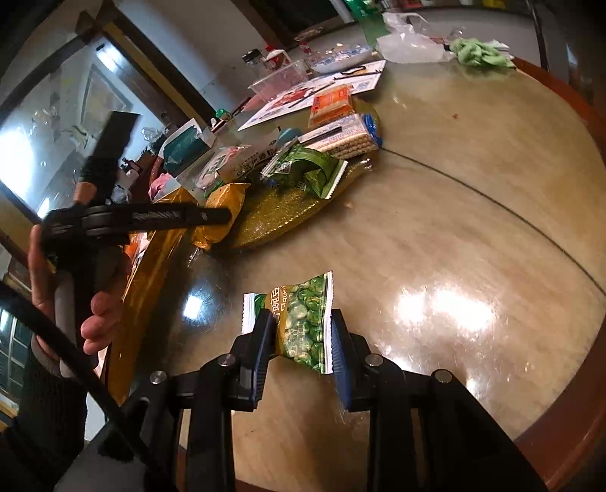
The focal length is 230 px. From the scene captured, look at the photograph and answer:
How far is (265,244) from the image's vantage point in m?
0.241

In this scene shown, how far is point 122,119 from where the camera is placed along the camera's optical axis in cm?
11.3

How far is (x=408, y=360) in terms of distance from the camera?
11.8 centimetres

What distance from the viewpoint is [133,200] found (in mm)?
1150

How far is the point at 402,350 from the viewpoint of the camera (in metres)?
0.124

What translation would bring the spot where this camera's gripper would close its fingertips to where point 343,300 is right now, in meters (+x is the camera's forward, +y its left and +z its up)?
(0.035, -0.030, 0.004)

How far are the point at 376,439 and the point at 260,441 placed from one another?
0.443ft

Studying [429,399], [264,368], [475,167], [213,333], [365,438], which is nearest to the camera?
[429,399]

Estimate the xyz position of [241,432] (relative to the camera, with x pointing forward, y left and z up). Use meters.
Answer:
(0.141, 0.046, -0.139)

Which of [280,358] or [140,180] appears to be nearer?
[280,358]

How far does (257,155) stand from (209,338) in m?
0.199

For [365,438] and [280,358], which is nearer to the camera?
[365,438]

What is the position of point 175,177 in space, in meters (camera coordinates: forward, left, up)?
(0.539, 0.337, 0.212)

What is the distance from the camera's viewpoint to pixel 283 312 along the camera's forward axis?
0.115m

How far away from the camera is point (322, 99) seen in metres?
0.282

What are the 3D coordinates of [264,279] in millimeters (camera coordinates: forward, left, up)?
(216, 34, -22)

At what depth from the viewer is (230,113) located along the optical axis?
0.673 meters

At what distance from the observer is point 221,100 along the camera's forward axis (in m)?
1.599

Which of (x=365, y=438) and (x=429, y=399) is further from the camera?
(x=365, y=438)

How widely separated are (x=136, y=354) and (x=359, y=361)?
0.872 ft

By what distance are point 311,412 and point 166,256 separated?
0.244 meters

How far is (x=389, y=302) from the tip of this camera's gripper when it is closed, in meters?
0.060

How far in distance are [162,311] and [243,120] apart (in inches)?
20.31

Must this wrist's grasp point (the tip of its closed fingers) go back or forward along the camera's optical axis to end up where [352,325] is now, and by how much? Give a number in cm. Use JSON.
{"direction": "forward", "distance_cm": 2.1}

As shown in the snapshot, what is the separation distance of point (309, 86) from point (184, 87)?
5.183 ft

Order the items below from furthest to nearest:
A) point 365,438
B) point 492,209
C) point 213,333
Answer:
point 213,333
point 492,209
point 365,438

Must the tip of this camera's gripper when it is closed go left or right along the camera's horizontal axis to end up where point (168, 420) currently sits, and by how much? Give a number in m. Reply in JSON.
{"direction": "left", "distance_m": 0.039}
